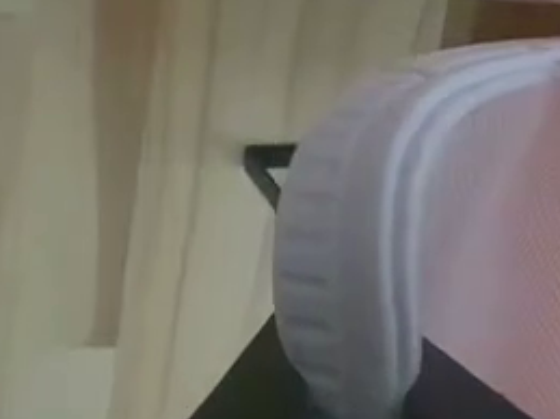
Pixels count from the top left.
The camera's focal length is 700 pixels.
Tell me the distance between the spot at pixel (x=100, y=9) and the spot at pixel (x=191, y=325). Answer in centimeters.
Around 15.6 cm.
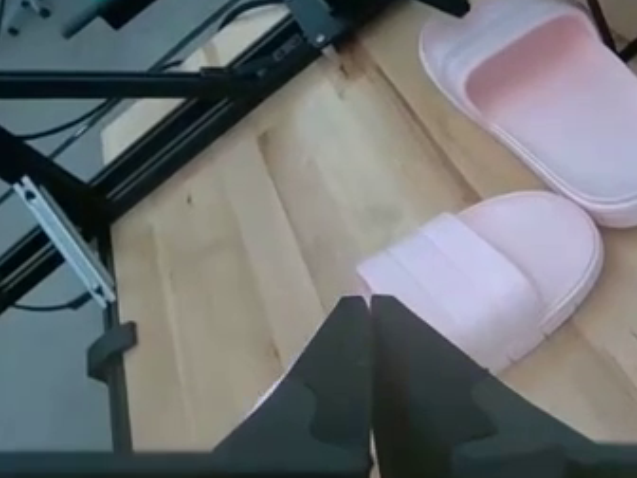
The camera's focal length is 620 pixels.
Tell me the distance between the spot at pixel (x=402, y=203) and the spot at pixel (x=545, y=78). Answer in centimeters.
Around 13.3 cm.
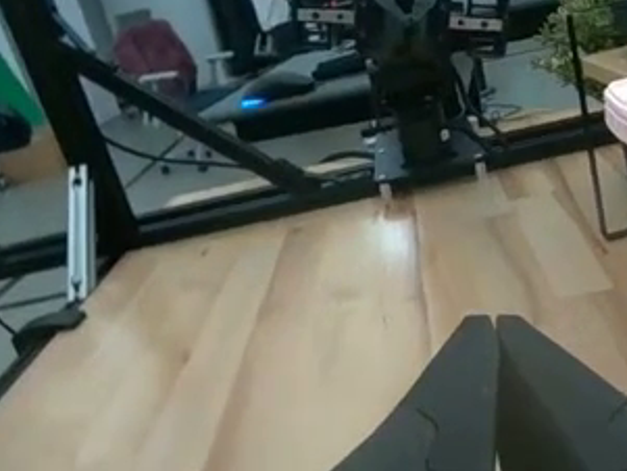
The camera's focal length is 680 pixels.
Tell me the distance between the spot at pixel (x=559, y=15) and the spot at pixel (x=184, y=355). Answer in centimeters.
Around 41.9 cm.
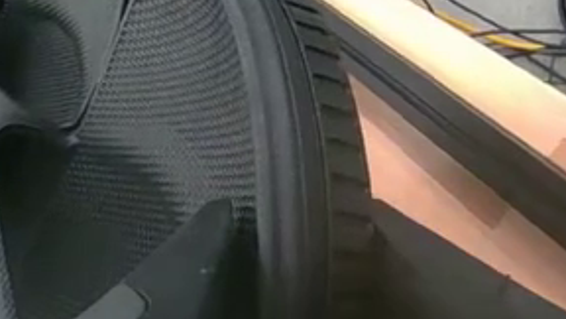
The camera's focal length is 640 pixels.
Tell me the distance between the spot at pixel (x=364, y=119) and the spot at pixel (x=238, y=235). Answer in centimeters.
Around 23.3 cm.
